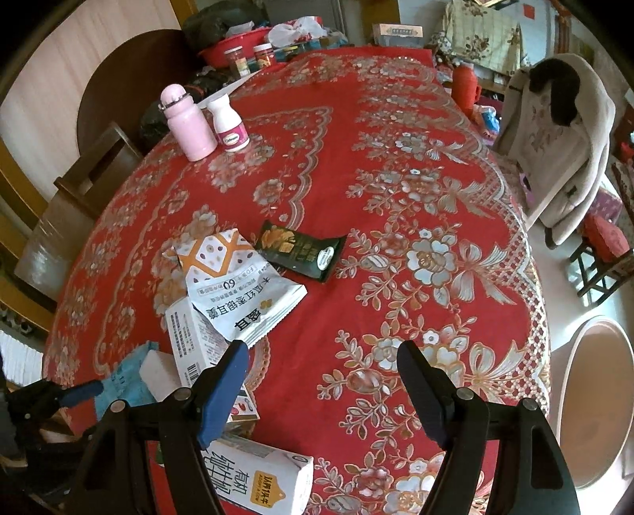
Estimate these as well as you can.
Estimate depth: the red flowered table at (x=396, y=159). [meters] About 0.284 meters
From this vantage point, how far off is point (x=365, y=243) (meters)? About 0.227 meters
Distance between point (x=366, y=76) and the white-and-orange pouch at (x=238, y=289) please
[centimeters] About 65.4 centimeters
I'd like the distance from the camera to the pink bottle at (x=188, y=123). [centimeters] About 31.9 centimeters
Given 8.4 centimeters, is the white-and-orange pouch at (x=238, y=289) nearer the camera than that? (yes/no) No
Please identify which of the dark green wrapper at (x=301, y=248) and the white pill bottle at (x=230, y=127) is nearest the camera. The dark green wrapper
